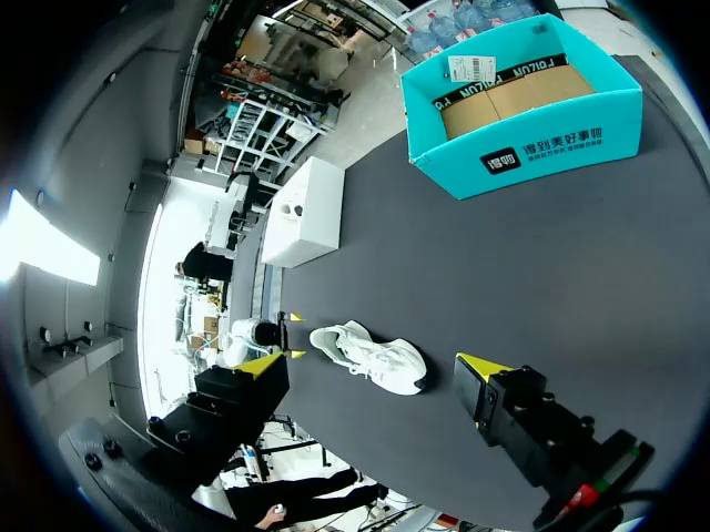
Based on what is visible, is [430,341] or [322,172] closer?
[430,341]

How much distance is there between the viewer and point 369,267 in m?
0.598

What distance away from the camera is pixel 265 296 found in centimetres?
127.0

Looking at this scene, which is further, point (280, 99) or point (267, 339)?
point (280, 99)

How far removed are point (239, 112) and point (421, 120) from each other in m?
3.461

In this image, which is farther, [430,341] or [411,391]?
[430,341]

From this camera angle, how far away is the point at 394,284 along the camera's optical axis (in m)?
0.525

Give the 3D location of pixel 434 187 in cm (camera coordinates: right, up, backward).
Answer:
(13.9, 18.8, -47.8)

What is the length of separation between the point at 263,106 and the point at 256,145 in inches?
59.42

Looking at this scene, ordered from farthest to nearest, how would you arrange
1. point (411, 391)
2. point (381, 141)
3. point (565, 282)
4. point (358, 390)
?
point (381, 141) → point (358, 390) → point (411, 391) → point (565, 282)

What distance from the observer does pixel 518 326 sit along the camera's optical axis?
1.017ft

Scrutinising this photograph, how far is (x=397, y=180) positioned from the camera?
0.572 m

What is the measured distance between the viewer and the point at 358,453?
50.9cm

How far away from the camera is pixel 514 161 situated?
28.0 centimetres

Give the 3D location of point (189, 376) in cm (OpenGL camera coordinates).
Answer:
(-150.7, -85.5, -134.1)

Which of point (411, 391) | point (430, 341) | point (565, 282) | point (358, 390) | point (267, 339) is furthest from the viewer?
point (267, 339)

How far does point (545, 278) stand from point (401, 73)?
2.956 meters

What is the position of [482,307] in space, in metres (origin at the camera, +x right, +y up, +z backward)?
(0.189, -0.059, -0.365)

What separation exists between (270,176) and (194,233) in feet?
6.971

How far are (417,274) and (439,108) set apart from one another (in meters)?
0.428

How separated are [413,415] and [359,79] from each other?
161.35 inches

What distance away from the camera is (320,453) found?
1938mm

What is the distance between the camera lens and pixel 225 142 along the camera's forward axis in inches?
116.49
